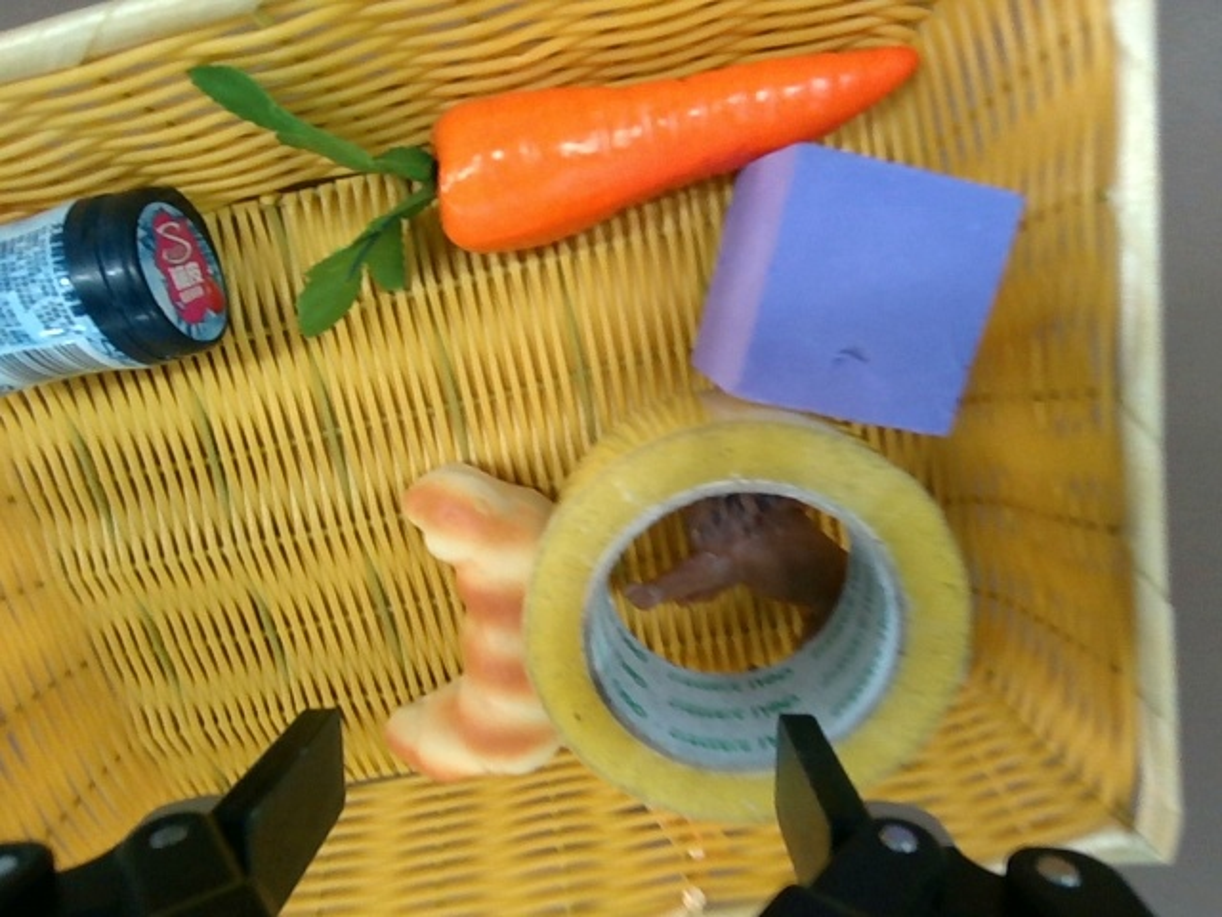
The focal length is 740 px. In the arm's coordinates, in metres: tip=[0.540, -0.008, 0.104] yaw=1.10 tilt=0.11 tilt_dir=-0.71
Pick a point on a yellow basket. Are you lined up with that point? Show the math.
Yellow basket: pixel (214, 568)
Where the gripper would land: (575, 668)
Gap right in the picture ≈ -0.136 m
Gap up in the picture ≈ -0.001 m
Picture right, in the arm's axes = (cos(yaw), sin(yaw)) = (cos(1.10), sin(1.10)) = (0.454, 0.891)
Picture up, in the arm's axes = (-sin(yaw), cos(yaw)) = (-0.891, 0.454)
Move = gap right × picture right + gap up × picture up = -0.136 × (0.454, 0.891) + (-0.001) × (-0.891, 0.454) = (-0.061, -0.122) m
Goal = tip + move = (0.540, -0.008) + (-0.061, -0.122) = (0.479, -0.130) m
Distance to move = √((-0.061)² + (-0.122)²) = 0.136 m
Lined up (within 0.02 m)? 0.136 ≥ 0.02, so no
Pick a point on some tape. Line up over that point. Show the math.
Tape: pixel (680, 736)
Where the gripper would land: (575, 668)
Gap right in the picture ≈ 0.028 m
Gap up in the picture ≈ -0.026 m
Picture right, in the arm's axes = (cos(yaw), sin(yaw)) = (cos(1.10), sin(1.10)) = (0.454, 0.891)
Picture up, in the arm's axes = (-sin(yaw), cos(yaw)) = (-0.891, 0.454)
Move = gap right × picture right + gap up × picture up = 0.028 × (0.454, 0.891) + (-0.026) × (-0.891, 0.454) = (0.036, 0.013) m
Goal = tip + move = (0.540, -0.008) + (0.036, 0.013) = (0.576, 0.005) m
Distance to move = √(0.036² + 0.013²) = 0.038 m
Already lined up (within 0.02 m)? 0.038 ≥ 0.02, so no
